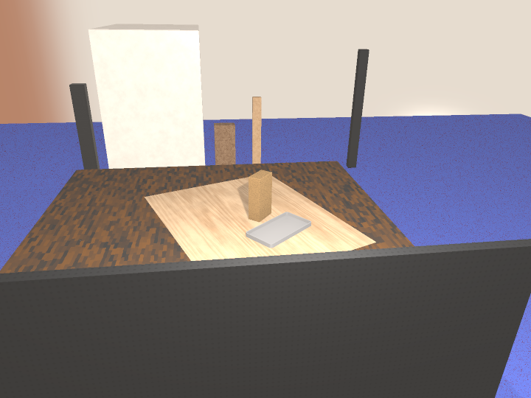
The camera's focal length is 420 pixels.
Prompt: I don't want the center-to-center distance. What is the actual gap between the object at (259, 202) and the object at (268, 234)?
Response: 2.3 centimeters

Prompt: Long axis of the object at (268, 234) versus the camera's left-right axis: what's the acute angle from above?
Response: 48 deg

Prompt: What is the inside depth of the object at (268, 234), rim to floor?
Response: 0.8 centimeters

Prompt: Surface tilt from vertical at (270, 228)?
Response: 89 deg

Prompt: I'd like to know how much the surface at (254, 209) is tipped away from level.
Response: 90 deg

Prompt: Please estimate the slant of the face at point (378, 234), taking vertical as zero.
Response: 90 deg

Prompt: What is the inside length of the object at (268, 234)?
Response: 15.8 centimeters

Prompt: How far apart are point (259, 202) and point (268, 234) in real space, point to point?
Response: 9.3 centimeters

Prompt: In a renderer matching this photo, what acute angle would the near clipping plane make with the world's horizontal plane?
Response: 65 deg

